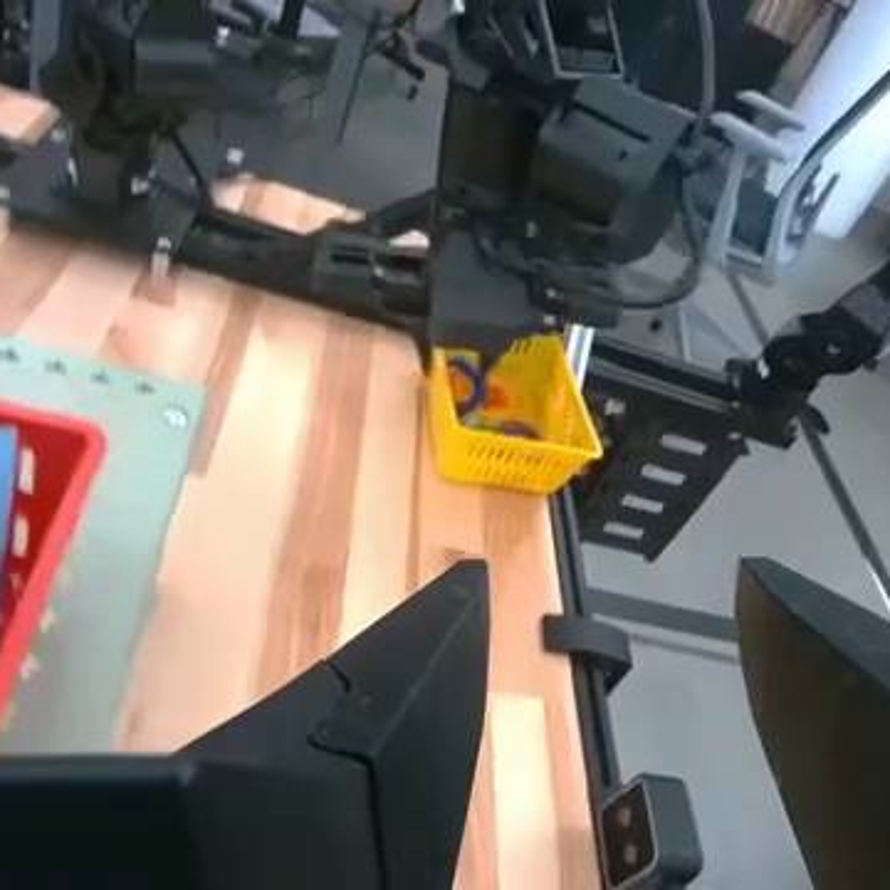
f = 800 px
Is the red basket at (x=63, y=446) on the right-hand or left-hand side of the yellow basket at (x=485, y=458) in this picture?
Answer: left
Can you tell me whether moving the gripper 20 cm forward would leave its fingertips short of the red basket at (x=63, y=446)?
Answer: no
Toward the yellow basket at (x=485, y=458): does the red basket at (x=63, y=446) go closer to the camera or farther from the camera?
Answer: farther
